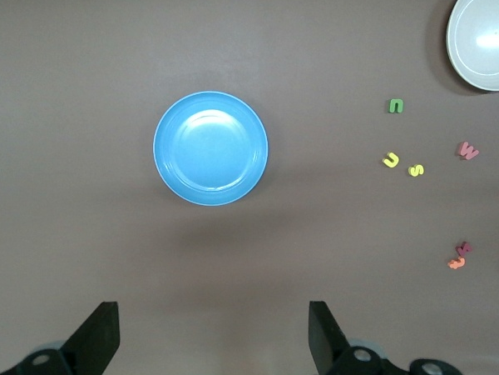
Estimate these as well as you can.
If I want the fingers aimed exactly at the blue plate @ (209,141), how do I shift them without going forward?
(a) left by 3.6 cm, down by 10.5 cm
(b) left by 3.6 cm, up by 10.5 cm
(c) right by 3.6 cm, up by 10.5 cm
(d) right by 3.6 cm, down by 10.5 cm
b
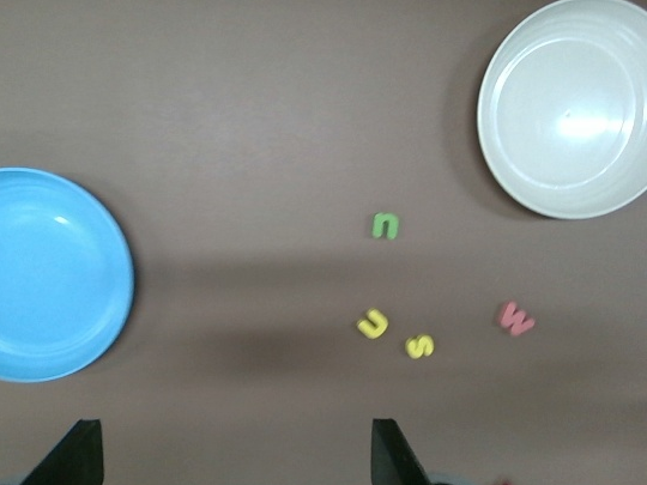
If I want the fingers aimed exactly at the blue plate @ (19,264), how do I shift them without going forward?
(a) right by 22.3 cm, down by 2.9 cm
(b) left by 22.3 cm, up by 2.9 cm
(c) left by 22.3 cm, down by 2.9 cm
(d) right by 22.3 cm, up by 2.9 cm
b
